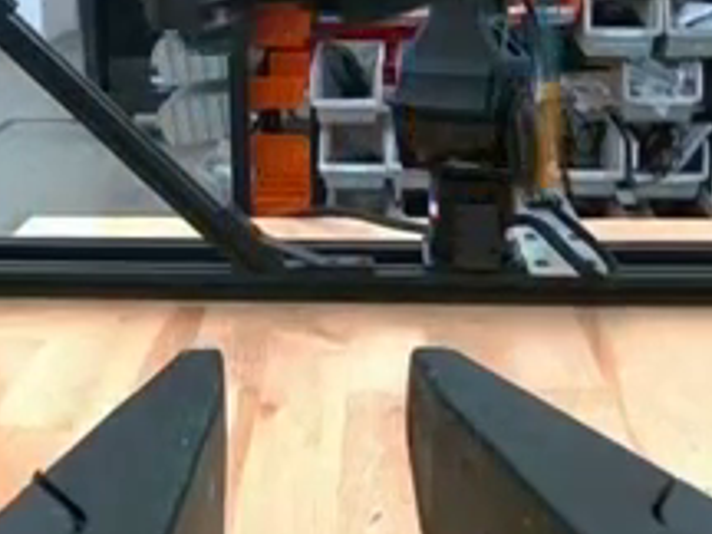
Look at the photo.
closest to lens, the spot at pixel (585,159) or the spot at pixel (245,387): spot at pixel (245,387)
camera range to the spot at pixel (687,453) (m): 0.54
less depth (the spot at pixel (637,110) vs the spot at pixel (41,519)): spot at pixel (41,519)
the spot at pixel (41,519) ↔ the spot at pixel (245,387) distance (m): 0.53
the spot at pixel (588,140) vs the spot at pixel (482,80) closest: spot at pixel (482,80)
